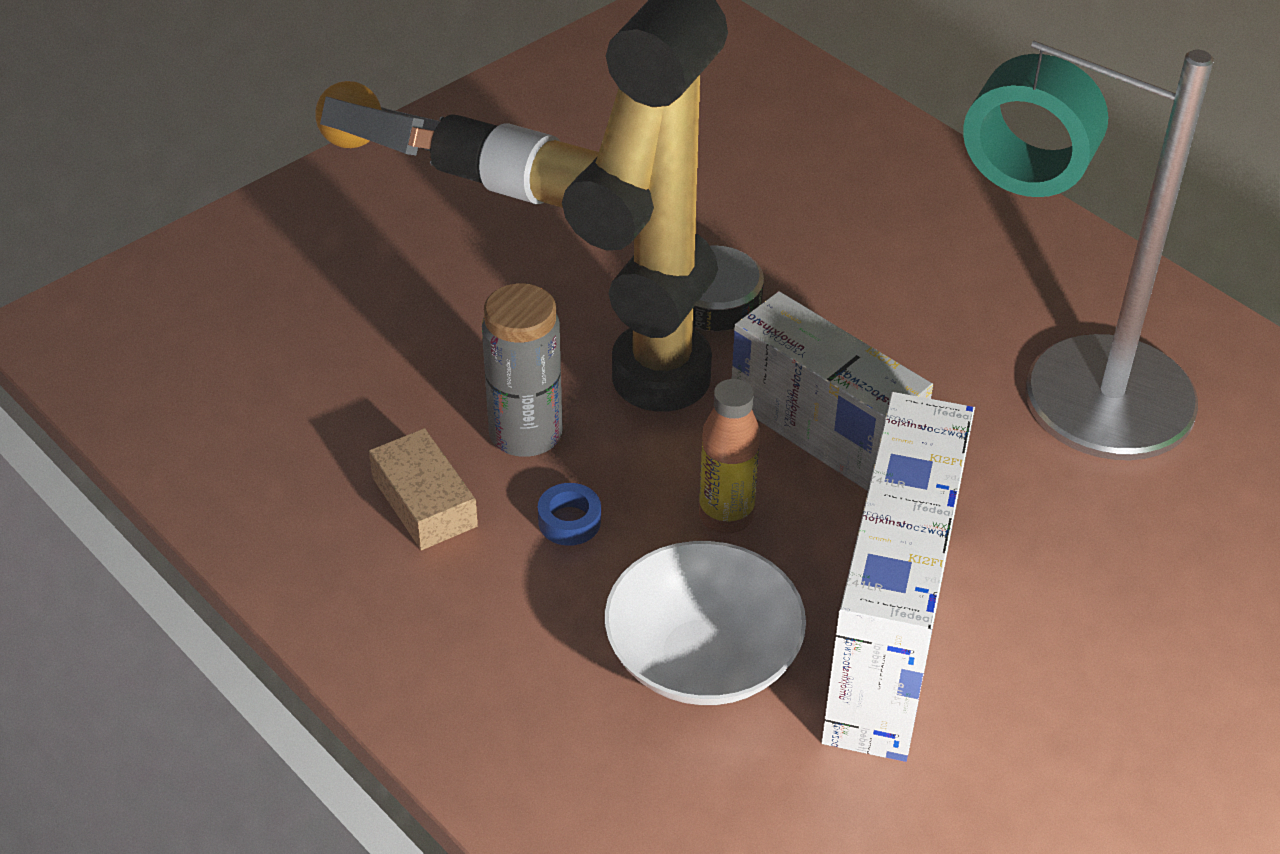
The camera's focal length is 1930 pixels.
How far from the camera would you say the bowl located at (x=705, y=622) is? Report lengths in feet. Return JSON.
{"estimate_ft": 4.9}

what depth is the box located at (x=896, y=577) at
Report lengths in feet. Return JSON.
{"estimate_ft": 4.3}

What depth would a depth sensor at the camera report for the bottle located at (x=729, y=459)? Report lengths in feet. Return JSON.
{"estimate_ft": 4.9}

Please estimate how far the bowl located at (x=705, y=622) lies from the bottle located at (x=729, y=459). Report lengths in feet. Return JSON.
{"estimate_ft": 0.4}

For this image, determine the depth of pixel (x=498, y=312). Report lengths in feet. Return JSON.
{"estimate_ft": 5.0}

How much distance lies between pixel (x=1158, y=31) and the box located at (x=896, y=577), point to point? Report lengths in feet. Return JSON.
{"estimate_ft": 7.8}

